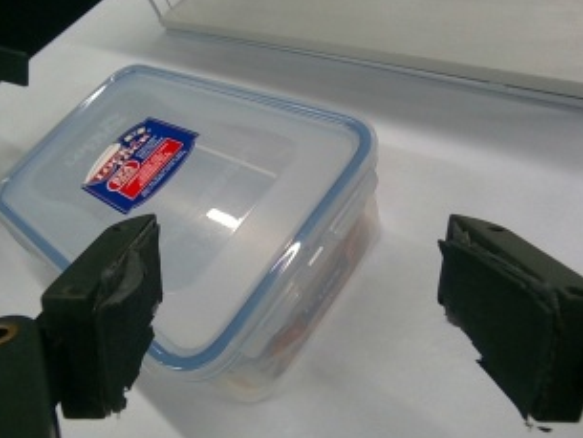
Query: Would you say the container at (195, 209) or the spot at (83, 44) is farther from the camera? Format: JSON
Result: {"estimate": "spot at (83, 44)"}
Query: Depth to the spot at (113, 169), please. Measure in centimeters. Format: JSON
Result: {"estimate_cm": 19.8}
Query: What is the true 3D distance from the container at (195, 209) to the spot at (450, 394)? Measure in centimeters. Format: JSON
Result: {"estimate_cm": 12.8}
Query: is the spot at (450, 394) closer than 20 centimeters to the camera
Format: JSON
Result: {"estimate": true}
